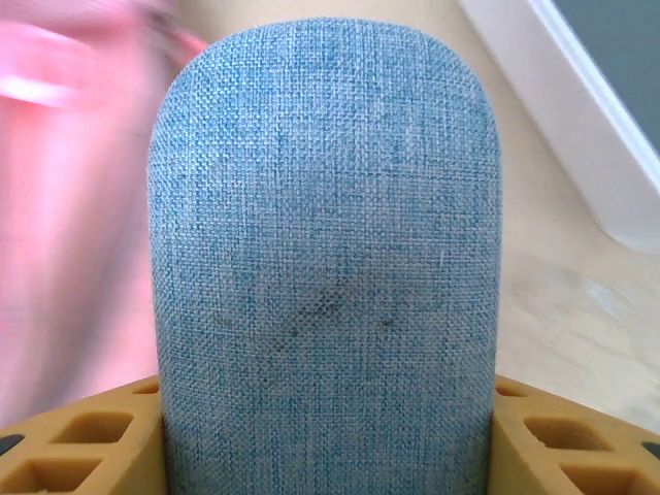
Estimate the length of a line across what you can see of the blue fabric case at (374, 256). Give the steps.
Real size ≈ 5.5 cm
Endpoints: (152, 256), (500, 256)
Size in the image = 500 - 152 = 348 px
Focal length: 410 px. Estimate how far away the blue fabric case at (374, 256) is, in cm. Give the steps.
Depth = focal length × real size / size in the image = 410 × 5.5 / 348 = 6.5 cm
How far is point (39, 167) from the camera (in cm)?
16.4
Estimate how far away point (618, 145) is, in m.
0.136
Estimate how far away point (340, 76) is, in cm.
6.0
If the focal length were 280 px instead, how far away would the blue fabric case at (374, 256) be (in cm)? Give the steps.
Depth = focal length × real size / size in the image = 280 × 5.5 / 348 = 4.4 cm
